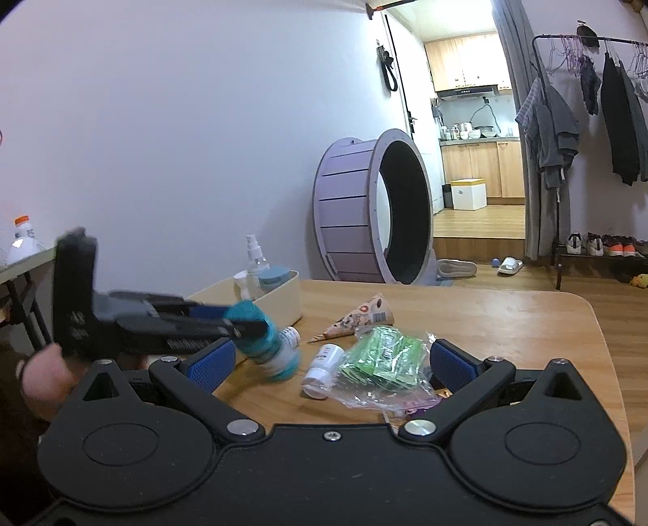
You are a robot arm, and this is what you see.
Let me know whether the wooden table near (506, 323) is farther from the camera than 17 inches.
=> no
please estimate depth for the purple wheel near (364, 210)
Give it in inches. A rough figure will do. Answer in a sentence.
=> The distance between the lens and the purple wheel near (364, 210) is 45 inches.
Looking at this photo, is the teal bottle near (269, 347) or the cream bin near (280, 299) farther from where the picture was taken? Answer in a sentence.
=> Looking at the teal bottle near (269, 347) and the cream bin near (280, 299), the one further back is the cream bin.
between the spray bottle near (256, 259) and the paper cone snack near (361, 317) which is further from camera
Answer in a sentence.
=> Given the spray bottle near (256, 259) and the paper cone snack near (361, 317), the farther one from the lens is the spray bottle.
From where this photo was taken, how far away is point (253, 327)? Give it in inches. A rough figure will do. Answer in a sentence.
=> From the viewpoint of this photo, point (253, 327) is 10 inches away.
whats closer to the camera point (340, 410) or point (156, 130)
Answer in a sentence.
=> Between point (156, 130) and point (340, 410), the nearer to the camera turns out to be point (340, 410).
Which of the two, point (321, 362) or point (377, 170), is further from the camera? Answer in a sentence.
=> Of point (321, 362) and point (377, 170), the more distant from the viewpoint is point (377, 170).
Taking point (224, 417) as the closer one, how much farther is point (499, 66)? Give it in inches. A rough figure will do. Answer in a sentence.
=> From the viewpoint, point (499, 66) is farther than point (224, 417) by approximately 98 inches.
